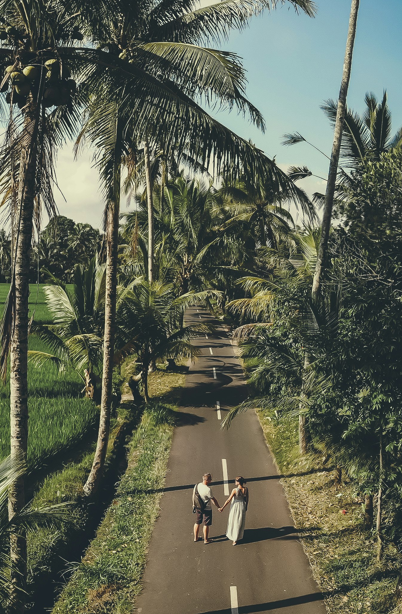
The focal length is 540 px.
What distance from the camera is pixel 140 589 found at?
8615 mm

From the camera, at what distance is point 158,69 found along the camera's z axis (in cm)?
797

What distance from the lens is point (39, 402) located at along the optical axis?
17.3 metres

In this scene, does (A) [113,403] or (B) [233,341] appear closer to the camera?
(A) [113,403]

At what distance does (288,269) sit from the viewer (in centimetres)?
1749

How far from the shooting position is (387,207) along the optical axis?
8738 millimetres

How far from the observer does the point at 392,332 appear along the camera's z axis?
867 cm

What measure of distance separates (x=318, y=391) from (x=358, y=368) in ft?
3.98

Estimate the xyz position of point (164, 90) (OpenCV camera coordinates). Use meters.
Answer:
(-0.47, -2.66, 7.10)

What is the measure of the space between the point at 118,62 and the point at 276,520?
9.02 m

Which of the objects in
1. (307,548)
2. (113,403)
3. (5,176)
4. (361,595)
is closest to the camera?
(5,176)

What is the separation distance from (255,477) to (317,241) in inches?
261

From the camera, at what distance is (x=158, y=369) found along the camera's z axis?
940 inches

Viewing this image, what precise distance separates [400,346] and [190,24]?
282 inches

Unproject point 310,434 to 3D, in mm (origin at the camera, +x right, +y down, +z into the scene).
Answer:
(2481, 2913, 12322)

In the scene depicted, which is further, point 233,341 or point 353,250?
point 233,341

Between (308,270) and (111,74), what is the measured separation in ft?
34.6

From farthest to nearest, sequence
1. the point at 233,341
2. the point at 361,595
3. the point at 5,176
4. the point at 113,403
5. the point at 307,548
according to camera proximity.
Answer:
the point at 233,341 → the point at 113,403 → the point at 307,548 → the point at 361,595 → the point at 5,176

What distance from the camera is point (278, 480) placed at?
43.9 ft

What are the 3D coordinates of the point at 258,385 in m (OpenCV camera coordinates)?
(1.61, 2.24, 15.39)

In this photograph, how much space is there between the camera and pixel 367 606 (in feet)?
27.2

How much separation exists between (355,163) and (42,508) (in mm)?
10971

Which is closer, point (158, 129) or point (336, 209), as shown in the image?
point (158, 129)
